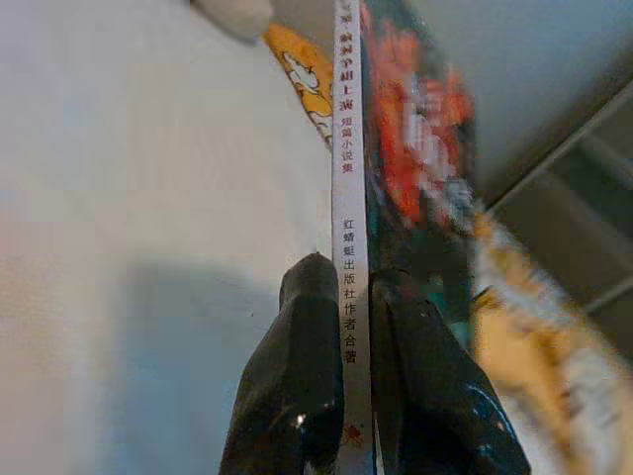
(1) The surface at (x=61, y=379) vs the surface at (x=151, y=208), which is nearer the lens?
Solution: surface at (x=61, y=379)
(2) Could you estimate how far the surface at (x=233, y=140) is from the camera, in centimetres? Leave out the unit.
Solution: 56.3
(3) Could you estimate how far the surface at (x=434, y=321) is from the camera, in centimetres? Leave out the unit.
Solution: 7.2
(4) Say the depth of the surface at (x=432, y=93). (in centimetres) Leave out the unit.
Solution: 19.2
(5) Estimate depth: the surface at (x=368, y=304). (in centimetres) Leave out the unit.
Solution: 8.9
(6) distance camera the surface at (x=170, y=206)
(in centimetres) Leave out the unit.
Solution: 38.8
